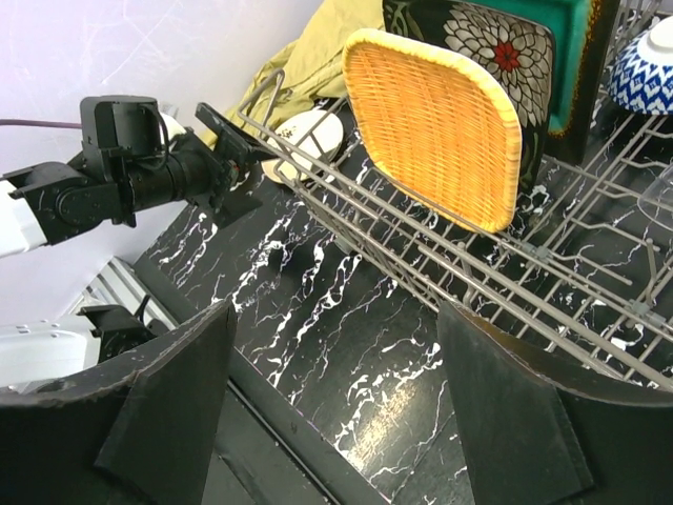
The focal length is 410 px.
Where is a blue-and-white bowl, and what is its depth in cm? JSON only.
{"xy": [641, 84], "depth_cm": 43.5}
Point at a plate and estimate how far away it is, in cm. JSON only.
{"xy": [328, 132], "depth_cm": 68.1}
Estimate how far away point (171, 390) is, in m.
0.09
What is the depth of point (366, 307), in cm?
52.1
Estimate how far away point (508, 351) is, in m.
0.10
